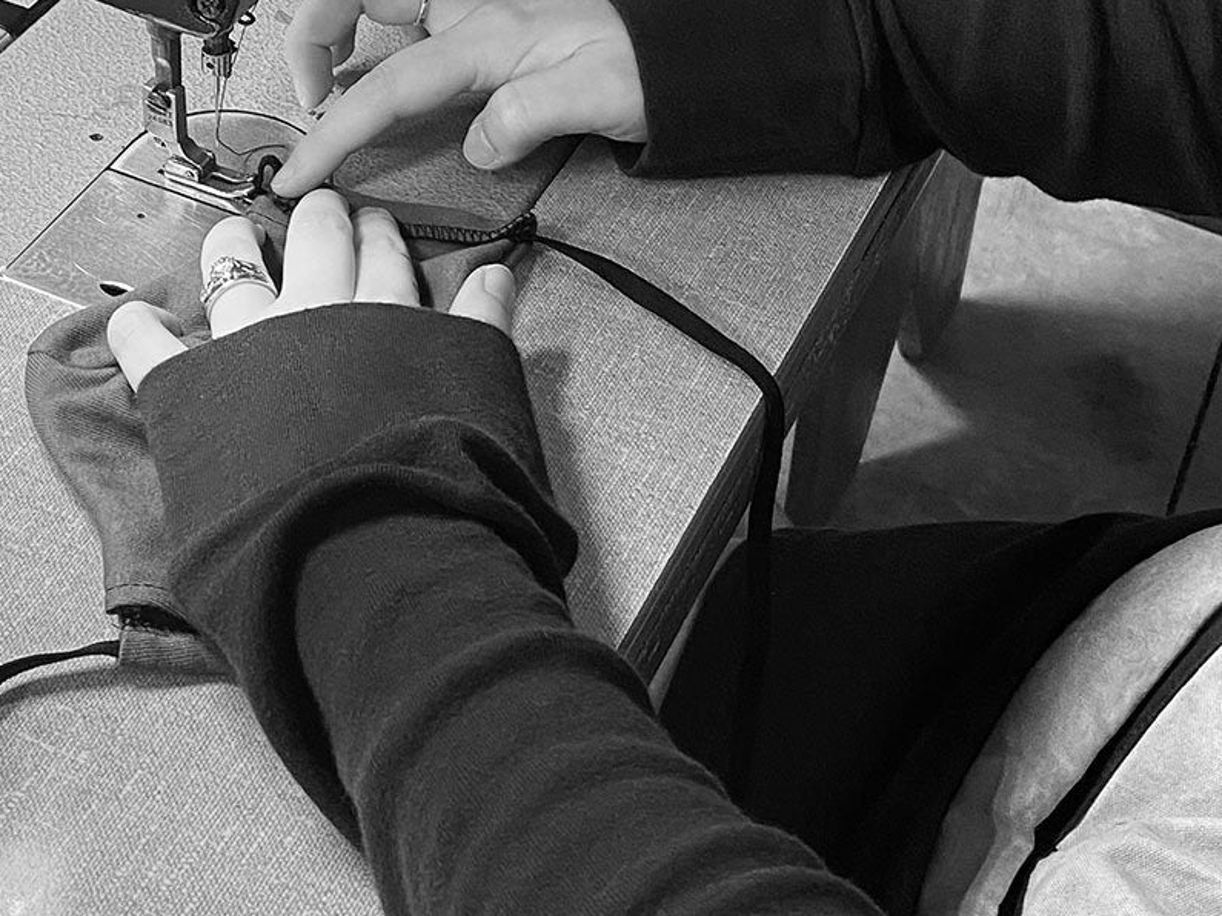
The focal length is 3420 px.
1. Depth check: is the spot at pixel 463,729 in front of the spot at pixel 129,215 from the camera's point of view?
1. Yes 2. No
1
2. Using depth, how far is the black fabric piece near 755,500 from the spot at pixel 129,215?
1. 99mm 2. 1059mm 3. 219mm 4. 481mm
3
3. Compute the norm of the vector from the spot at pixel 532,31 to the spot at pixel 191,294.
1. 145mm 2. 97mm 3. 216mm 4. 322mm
1
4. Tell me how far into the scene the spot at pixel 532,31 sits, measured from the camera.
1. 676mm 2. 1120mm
2
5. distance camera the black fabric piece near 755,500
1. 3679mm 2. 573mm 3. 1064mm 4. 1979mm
3
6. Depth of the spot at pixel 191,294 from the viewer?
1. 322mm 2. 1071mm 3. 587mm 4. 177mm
2
